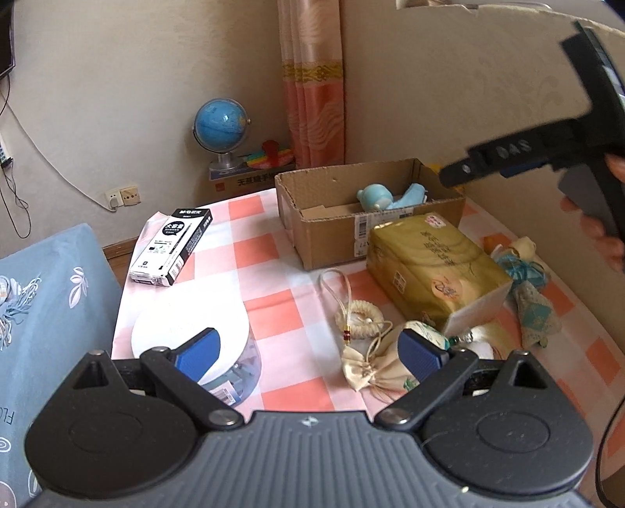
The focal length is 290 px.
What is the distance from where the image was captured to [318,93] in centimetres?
76.2

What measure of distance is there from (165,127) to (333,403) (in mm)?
1208

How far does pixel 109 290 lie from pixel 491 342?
92.1 cm

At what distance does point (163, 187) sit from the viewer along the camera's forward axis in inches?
45.78

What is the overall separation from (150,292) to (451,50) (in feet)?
2.023

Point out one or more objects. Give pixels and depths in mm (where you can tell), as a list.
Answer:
- gold tissue pack (433, 265): 248 mm
- black-and-white pen box (172, 246): 364 mm
- cream drawstring pouch (370, 367): 209 mm
- white-lidded jar (191, 328)
- blue-covered seat (47, 297)
- woven ring charm (361, 319)

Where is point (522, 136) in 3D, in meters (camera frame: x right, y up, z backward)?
(0.128, 0.075, -0.127)

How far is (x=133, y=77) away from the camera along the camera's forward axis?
82.1cm

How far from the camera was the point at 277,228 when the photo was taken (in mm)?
409

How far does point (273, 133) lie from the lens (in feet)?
3.901

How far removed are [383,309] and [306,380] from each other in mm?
108

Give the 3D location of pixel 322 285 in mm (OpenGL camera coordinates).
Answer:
(15, -26, -321)

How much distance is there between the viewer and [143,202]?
116.6 centimetres

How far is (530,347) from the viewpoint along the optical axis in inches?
9.07

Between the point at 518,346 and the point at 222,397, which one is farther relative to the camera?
the point at 518,346

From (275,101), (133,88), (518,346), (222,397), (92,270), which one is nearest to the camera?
(222,397)

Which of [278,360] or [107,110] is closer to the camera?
[278,360]

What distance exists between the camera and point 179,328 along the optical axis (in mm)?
200
